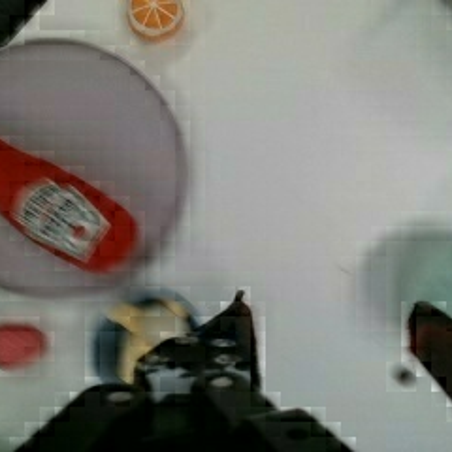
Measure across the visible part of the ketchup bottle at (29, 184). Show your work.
Physical size ≈ 6.1 cm
Opposite edges: (9, 218), (44, 160)
Apparent size = √((44 - 9)² + (218 - 160)²) = 68 px
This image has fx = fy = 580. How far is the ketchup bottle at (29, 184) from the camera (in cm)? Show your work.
Distance from the camera = focal length × physical size / apparent size = 580 × 6.1 / 68 = 52.0 cm
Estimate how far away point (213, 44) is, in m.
0.58
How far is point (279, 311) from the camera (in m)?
0.58
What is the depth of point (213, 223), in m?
0.58
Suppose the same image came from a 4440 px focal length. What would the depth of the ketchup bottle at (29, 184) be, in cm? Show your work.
Distance from the camera = focal length × physical size / apparent size = 4440 × 6.1 / 68 = 398.3 cm
